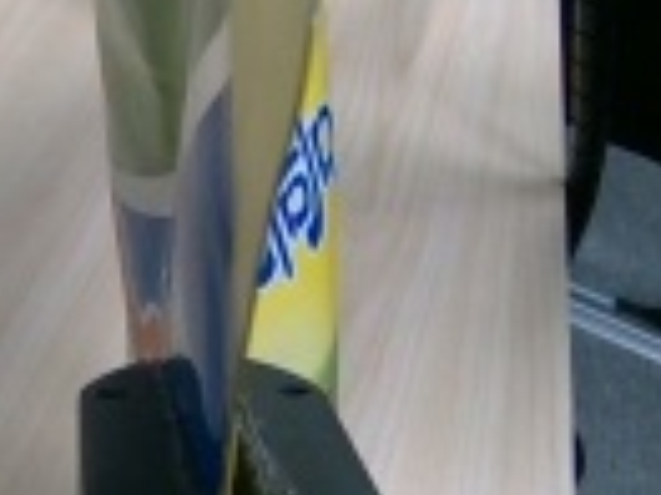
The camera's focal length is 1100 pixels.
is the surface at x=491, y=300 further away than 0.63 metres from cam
No.

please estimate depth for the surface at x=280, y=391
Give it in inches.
4.6

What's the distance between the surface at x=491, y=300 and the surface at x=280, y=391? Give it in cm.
23.1

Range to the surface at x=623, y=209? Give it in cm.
185.9

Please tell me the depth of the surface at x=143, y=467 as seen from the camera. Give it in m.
0.090

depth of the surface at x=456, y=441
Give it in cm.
28.8

